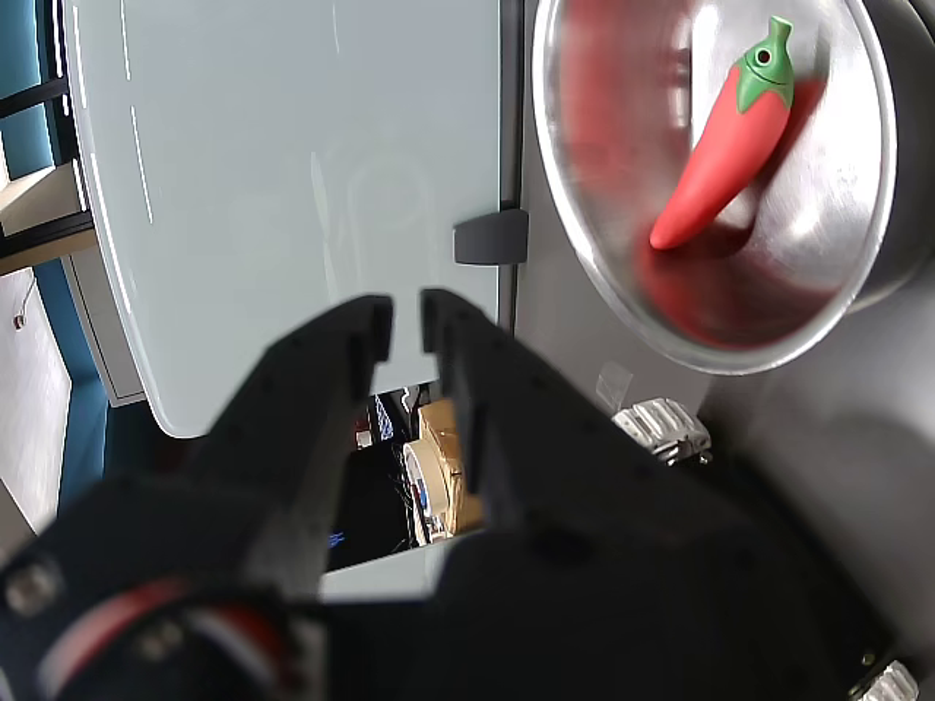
Estimate the small dark clip's real width, not how big it looks in the image.
[A] 48 millimetres
[B] 23 millimetres
[C] 11 millimetres
A
How distant is the pan from the chilli?
[A] 40 millimetres
[B] 88 millimetres
B
Which has the lower depth value, the pan or the small dark clip?
[A] the pan
[B] the small dark clip
A
